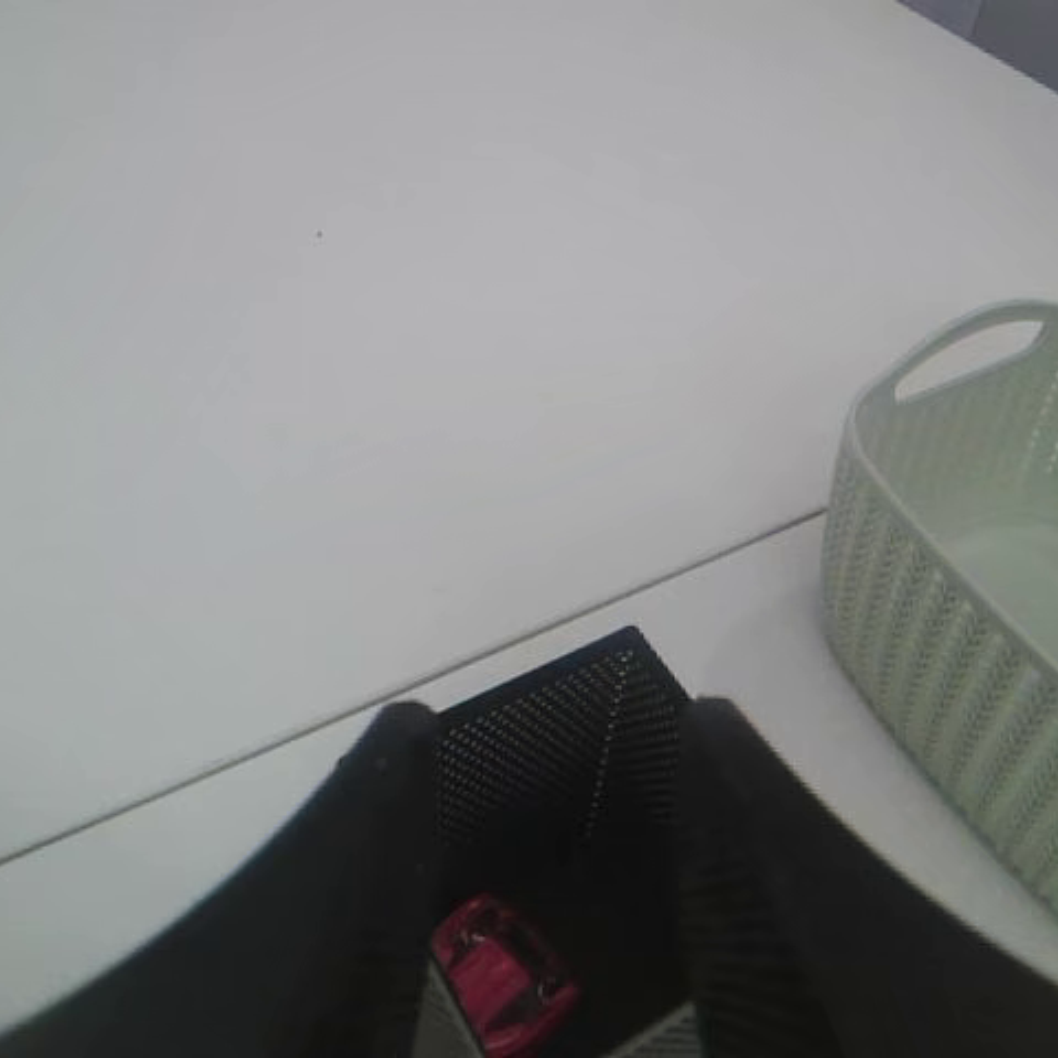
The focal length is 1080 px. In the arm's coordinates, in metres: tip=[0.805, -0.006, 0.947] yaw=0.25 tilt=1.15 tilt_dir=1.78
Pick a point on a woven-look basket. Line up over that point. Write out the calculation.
Woven-look basket: at (1039, 508)
Spot straight below the gripper: below the picture
Offset right in the picture ≈ 0.199 m
Offset up in the picture ≈ 0.223 m
Picture right, in the arm's axes = (cos(yaw), sin(yaw)) = (cos(0.25), sin(0.25)) = (0.969, 0.247)
Picture up, in the arm's axes = (-sin(yaw), cos(yaw)) = (-0.247, 0.969)
Move = offset right × picture right + offset up × picture up = 0.199 × (0.969, 0.247) + 0.223 × (-0.247, 0.969) = (0.138, 0.265) m
Target = tip + move = (0.805, -0.006) + (0.138, 0.265) = (0.943, 0.259) m
Distance to move = √(0.138² + 0.265²) = 0.299 m
Already lined up (within 0.02 m)? 0.299 ≥ 0.02, so no
